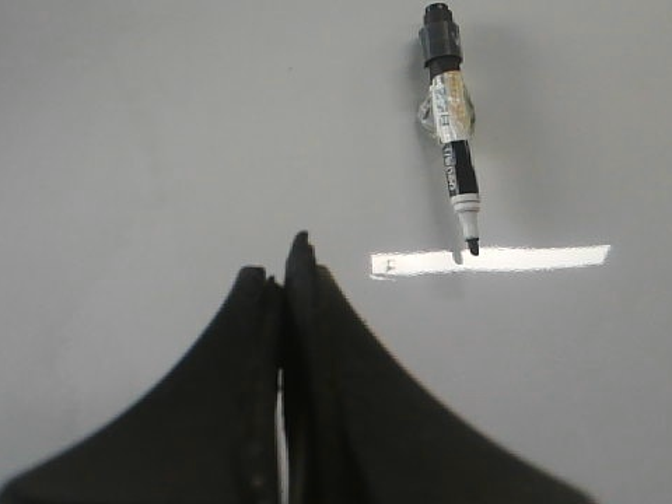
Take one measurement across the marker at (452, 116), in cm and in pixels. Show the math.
Physical size ≈ 13.2 cm
Opposite edges: (437, 3), (471, 253)
Apparent size = √((471 − 437)² + (253 − 3)²) = 252 px
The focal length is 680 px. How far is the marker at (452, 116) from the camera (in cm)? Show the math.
Distance = focal length × physical size ÷ apparent size = 680 × 13.2 ÷ 252 = 35.6 cm
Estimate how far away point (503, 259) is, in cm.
36.2
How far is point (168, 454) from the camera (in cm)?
6.3
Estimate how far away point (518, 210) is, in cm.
36.7
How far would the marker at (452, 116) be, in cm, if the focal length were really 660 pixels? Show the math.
Distance = focal length × physical size ÷ apparent size = 660 × 13.2 ÷ 252 = 34.6 cm
